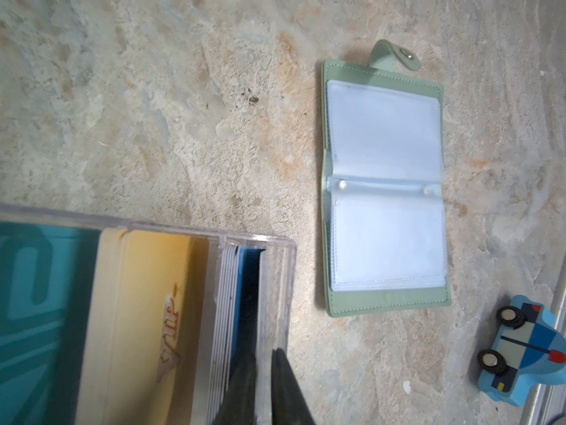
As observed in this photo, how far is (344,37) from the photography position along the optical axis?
7.09 inches

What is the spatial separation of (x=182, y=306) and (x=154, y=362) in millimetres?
21

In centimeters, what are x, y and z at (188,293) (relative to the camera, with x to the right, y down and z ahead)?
(-4.1, 3.2, 9.7)

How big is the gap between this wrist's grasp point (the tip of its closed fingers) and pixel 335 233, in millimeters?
86

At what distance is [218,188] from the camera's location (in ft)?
0.455

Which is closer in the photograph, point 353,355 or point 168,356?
point 168,356

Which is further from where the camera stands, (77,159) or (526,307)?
(526,307)

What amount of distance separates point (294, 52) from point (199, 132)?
3.30 inches

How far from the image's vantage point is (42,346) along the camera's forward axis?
0.062 metres

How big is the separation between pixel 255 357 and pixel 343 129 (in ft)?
0.446

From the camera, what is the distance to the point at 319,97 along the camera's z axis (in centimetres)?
16.9

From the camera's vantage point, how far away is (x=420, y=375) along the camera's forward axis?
0.598 feet

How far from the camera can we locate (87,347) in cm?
5.7

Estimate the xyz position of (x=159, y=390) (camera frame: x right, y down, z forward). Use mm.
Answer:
(-45, 61, 80)

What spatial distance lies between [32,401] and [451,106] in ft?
0.960

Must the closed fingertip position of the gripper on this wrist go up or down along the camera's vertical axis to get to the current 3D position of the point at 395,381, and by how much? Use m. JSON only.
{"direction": "down", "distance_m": 0.059}

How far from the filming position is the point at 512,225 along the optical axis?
0.232m

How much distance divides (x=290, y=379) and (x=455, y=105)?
9.46 inches

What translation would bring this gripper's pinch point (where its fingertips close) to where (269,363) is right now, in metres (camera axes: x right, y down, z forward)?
(0.002, 0.015, 0.024)

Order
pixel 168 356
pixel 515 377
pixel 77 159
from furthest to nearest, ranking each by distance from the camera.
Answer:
pixel 515 377
pixel 77 159
pixel 168 356

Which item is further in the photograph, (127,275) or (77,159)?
(77,159)

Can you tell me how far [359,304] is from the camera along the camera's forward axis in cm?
15.9

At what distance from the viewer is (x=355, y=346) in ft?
0.537

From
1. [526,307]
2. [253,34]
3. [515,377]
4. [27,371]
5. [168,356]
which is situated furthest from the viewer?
[526,307]

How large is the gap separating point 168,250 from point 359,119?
14.5 centimetres

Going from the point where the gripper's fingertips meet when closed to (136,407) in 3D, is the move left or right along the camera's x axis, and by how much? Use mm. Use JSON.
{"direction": "left", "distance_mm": 38}

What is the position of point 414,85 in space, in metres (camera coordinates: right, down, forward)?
(0.097, -0.088, 0.192)
